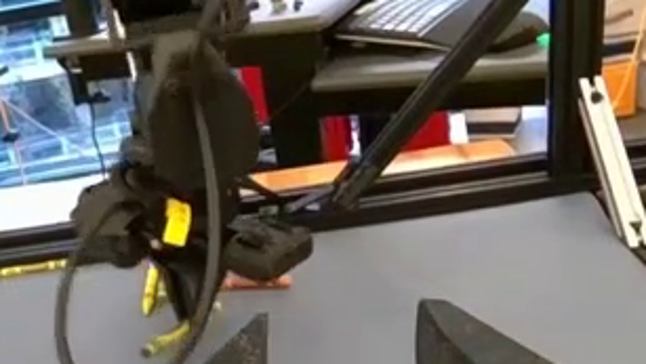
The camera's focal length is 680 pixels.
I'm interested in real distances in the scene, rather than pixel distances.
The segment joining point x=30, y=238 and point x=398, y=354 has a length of 419 mm.
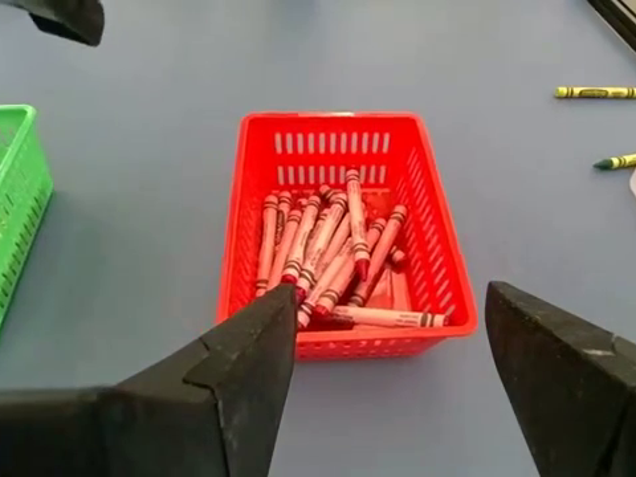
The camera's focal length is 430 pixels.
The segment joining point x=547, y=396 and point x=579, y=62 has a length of 463 mm.
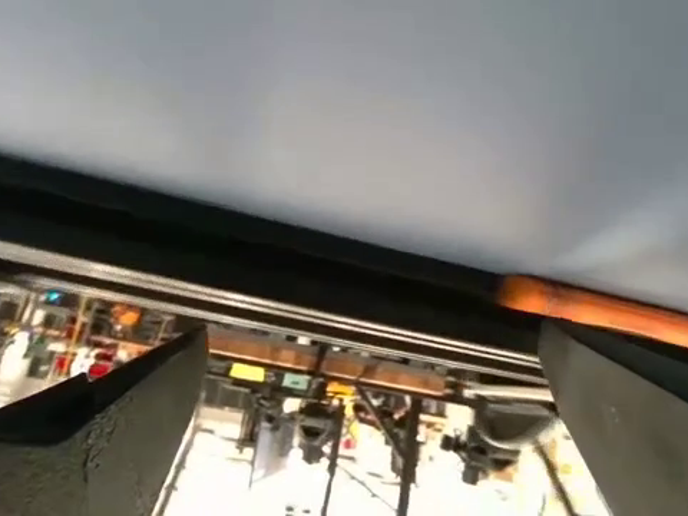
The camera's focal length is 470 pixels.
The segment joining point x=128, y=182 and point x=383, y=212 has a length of 54 mm.
